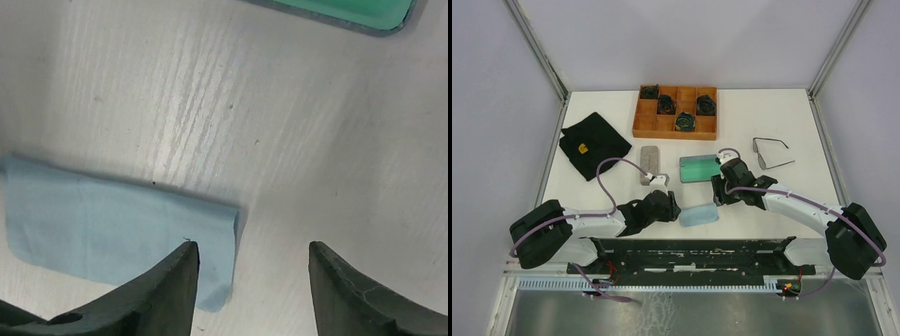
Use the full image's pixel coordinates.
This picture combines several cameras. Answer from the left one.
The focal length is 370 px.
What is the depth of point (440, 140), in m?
0.165
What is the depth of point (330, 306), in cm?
10.6
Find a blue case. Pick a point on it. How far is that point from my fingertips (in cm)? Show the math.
Where the fingertips would meet: at (253, 248), depth ≈ 14.9 cm
Blue case: at (117, 228), depth ≈ 20.8 cm
Ahead = object depth − fingertip depth = 20.8 − 14.9 = 5.9 cm
Right of the fingertips ≈ -7.8 cm
Down from the fingertips ≈ -0.4 cm
Straight-line distance = √(ahead² + right² + down²) = √(5.9² + (-7.8)² + (-0.4)²) = 9.8 cm
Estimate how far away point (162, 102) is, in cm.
18.2
